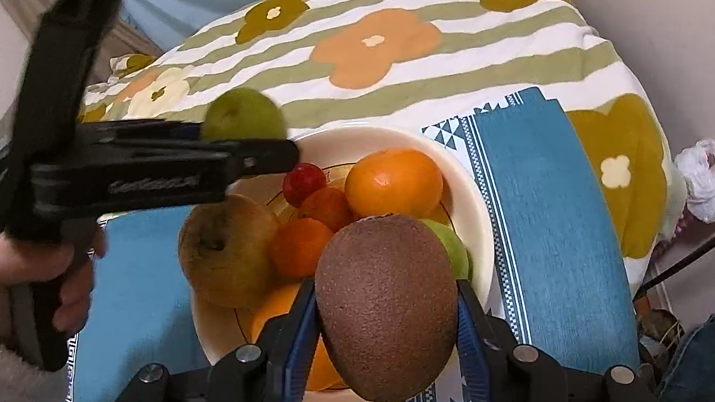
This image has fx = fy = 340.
How far should the jaws open to grab the brown kiwi @ (384, 276) (mm)? Digits only.
43
Could you work out the distance between the brown kiwi @ (384, 276) and the flowered quilt @ (411, 43) (mm)? Digits only.
658
Camera-wise, the flowered quilt @ (411, 43) or the brown kiwi @ (384, 276), which is closer?
brown kiwi
